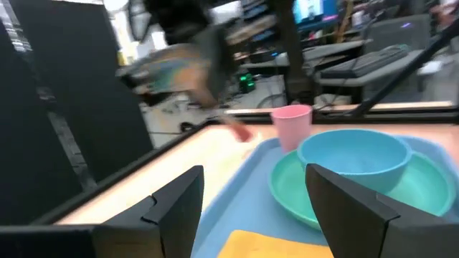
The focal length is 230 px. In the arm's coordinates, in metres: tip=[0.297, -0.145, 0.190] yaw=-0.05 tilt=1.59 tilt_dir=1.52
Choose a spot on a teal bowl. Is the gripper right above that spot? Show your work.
Teal bowl: at (367, 155)
Going straight down, the gripper lands: below the picture
Offset right in the picture ~ 0.201 m
Offset up in the picture ~ 0.257 m
Picture right, in the arm's axes = (cos(yaw), sin(yaw)) = (cos(-0.05), sin(-0.05)) = (0.999, -0.050)
Picture up, in the arm's axes = (-sin(yaw), cos(yaw)) = (0.050, 0.999)
Move = offset right * picture right + offset up * picture up = 0.201 * (0.999, -0.050) + 0.257 * (0.050, 0.999) = (0.214, 0.247) m
Goal = tip + move = (0.297, -0.145) + (0.214, 0.247) = (0.511, 0.102) m
Length of the move = sqrt(0.214**2 + 0.247**2) = 0.327 m
Lined up (within 0.02 m)? 0.327 >= 0.02, so no
